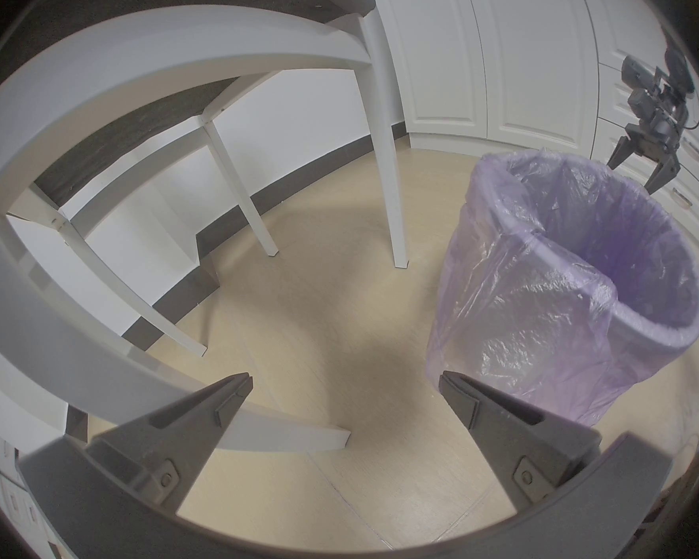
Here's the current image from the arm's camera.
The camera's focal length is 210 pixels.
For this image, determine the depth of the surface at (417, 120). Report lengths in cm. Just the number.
77.8
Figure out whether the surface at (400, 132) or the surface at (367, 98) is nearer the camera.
surface at (367, 98)
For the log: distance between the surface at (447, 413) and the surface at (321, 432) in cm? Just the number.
17.0
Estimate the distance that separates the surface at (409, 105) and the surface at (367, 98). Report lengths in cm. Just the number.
82.4
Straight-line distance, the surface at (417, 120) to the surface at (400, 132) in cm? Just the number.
35.4
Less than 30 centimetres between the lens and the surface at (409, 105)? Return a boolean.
False
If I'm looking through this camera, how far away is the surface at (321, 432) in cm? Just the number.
17.3
